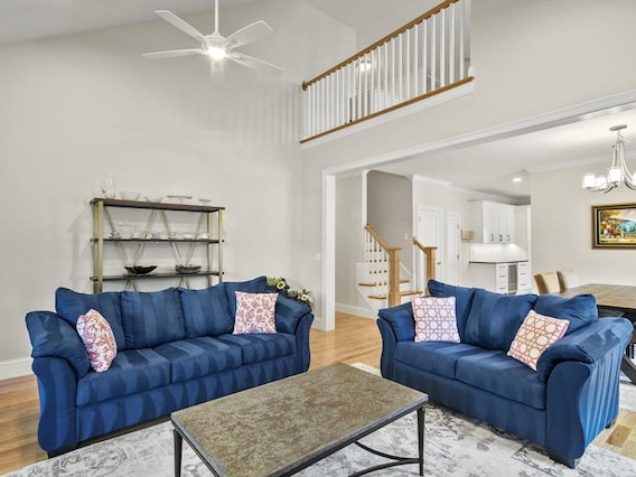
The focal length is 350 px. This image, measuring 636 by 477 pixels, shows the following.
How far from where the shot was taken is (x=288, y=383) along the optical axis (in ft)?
7.15

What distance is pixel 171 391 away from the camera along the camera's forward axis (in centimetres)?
258

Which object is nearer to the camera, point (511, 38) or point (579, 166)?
point (511, 38)

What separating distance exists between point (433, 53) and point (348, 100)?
1654 millimetres

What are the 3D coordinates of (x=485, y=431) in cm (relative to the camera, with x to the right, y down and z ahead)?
(117, 135, 248)

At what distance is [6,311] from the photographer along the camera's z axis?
3527mm

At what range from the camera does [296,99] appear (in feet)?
19.6

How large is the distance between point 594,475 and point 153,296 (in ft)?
11.1

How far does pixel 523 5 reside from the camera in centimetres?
323

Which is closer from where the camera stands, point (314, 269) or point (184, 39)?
point (184, 39)

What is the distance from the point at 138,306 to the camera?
3023mm

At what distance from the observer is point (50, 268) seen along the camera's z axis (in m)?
3.75

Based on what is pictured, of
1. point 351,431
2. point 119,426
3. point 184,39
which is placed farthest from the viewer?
point 184,39

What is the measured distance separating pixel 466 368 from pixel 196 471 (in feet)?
6.30

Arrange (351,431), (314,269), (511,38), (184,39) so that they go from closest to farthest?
(351,431), (511,38), (184,39), (314,269)

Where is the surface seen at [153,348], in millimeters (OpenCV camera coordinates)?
(-1372, 921, 2903)

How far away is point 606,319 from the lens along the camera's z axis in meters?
2.56

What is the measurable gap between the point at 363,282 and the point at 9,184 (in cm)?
513

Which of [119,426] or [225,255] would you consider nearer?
[119,426]

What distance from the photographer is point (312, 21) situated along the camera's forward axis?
6160mm

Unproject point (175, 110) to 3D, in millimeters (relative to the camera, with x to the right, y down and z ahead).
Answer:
(-1905, -1708, 4637)

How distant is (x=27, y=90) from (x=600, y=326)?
5.52 metres

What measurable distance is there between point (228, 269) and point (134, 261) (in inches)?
50.3
